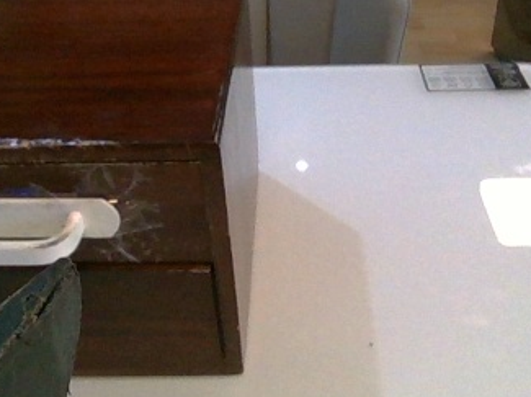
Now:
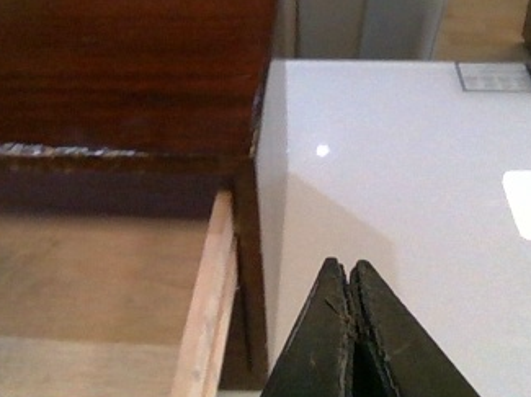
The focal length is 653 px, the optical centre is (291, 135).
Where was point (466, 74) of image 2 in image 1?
[429, 75]
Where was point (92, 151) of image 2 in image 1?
[66, 141]
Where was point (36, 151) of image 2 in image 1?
[13, 143]
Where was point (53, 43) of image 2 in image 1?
[26, 47]
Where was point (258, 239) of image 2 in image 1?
[226, 222]
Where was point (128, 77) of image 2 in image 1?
[99, 75]
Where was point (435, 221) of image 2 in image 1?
[401, 214]
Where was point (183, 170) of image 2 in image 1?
[152, 157]
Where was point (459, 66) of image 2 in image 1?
[423, 68]
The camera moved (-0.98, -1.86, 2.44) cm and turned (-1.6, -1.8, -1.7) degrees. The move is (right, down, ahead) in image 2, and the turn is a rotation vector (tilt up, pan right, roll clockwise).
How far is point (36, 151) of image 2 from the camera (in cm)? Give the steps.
In image 1: (13, 143)
Lens distortion: small
Corrected for the turn = (13, 143) rotated by (1.6, 1.8, 1.7) degrees = (37, 117)
Parallax in y = 117 - 151 = -34 px
Pixels from centre = 117 - 135 = -18 px
Depth = (focal length * move down - pixels from centre * move ahead) / parallax = (653 * (-1.86) - (-18) * 2.44) / (-34) = (-1214.58 - (-43.92)) / (-34) = -1170.66 / (-34) = 34.4 cm
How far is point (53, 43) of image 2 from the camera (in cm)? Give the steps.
In image 1: (26, 47)
Lens distortion: small
Corrected for the turn = (26, 47) rotated by (1.6, 1.8, 1.7) degrees = (51, 22)
Parallax in y = 22 - 43 = -21 px
Pixels from centre = 22 - 135 = -113 px
Depth = (focal length * move down - pixels from centre * move ahead) / parallax = (653 * (-1.86) - (-113) * 2.44) / (-21) = (-1214.58 - (-275.72)) / (-21) = -938.86 / (-21) = 44.7 cm
